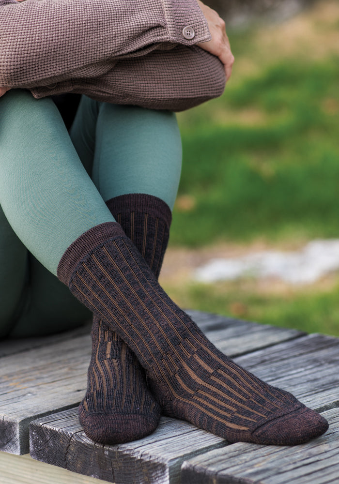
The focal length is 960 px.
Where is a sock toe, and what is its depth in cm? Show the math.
Location: (117, 428)
Edges: (83, 428), (157, 426)
Apparent size = √((157 - 83)² + (428 - 426)²) = 74 px
Physical size ≈ 8.4 cm
Depth = focal length · physical size / apparent size = 960 · 8.4 / 74 = 109.0 cm
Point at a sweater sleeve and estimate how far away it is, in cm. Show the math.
Location: (153, 80)
Edges: (33, 91), (223, 74)
Apparent size = √((223 - 33)² + (91 - 74)²) = 191 px
Physical size ≈ 25.7 cm
Depth = focal length · physical size / apparent size = 960 · 25.7 / 191 = 129.2 cm
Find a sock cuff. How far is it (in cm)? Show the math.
Location: (86, 247)
Edges: (56, 273), (116, 222)
Apparent size = √((116 - 56)² + (273 - 222)²) = 79 px
Physical size ≈ 9.5 cm
Depth = focal length · physical size / apparent size = 960 · 9.5 / 79 = 115.4 cm
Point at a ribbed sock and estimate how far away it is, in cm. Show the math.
Location: (178, 348)
Edges: (69, 248), (298, 443)
Apparent size = √((298 - 69)² + (443 - 248)²) = 301 px
Physical size ≈ 36.3 cm
Depth = focal length · physical size / apparent size = 960 · 36.3 / 301 = 115.8 cm
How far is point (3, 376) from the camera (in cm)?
132.8
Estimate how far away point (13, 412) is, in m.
1.20
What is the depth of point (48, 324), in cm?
149.0
